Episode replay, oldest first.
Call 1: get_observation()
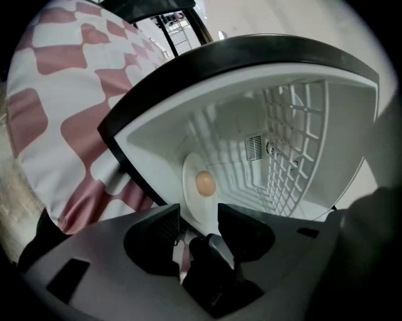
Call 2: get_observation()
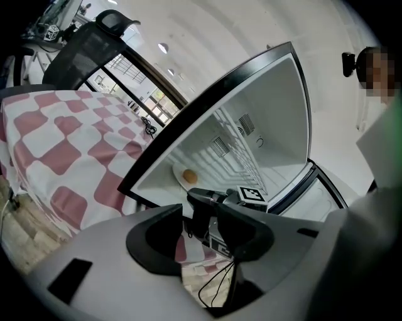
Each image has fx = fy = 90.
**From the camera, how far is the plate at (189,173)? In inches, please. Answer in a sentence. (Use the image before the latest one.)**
In camera coordinates, the plate at (189,173) has a depth of 7.3in.

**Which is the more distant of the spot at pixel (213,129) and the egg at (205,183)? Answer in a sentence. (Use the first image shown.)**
Of the spot at pixel (213,129) and the egg at (205,183), the camera is farther from the spot at pixel (213,129).

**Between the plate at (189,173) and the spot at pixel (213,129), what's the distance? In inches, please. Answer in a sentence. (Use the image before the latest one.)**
The plate at (189,173) and the spot at pixel (213,129) are 5.8in apart.

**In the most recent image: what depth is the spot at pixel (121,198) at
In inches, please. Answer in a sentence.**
The camera is separated from the spot at pixel (121,198) by 6.3in.

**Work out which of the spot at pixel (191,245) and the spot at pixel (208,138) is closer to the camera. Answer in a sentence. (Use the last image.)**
Looking at the spot at pixel (191,245) and the spot at pixel (208,138), what sits nearer the lens is the spot at pixel (191,245).

